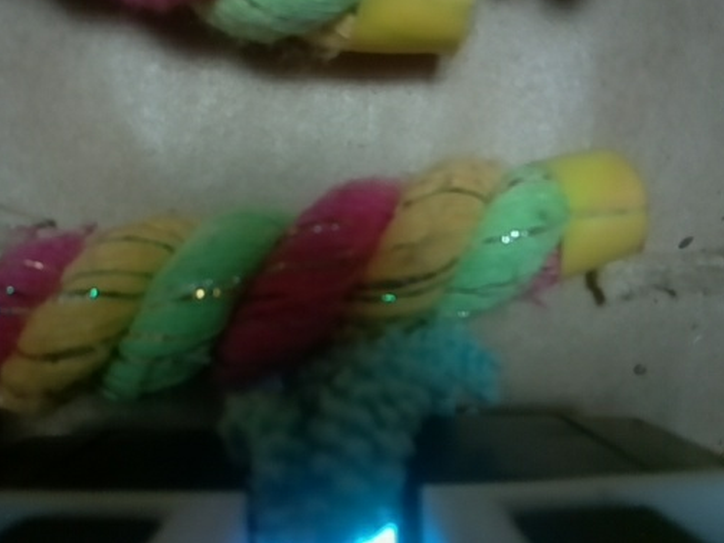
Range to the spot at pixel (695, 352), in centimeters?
It's roughly 6.1 cm from the lens.

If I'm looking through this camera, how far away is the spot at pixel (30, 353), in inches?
The spot at pixel (30, 353) sits about 1.4 in away.

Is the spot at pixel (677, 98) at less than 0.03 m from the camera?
No.

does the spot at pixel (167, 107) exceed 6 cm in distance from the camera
No.

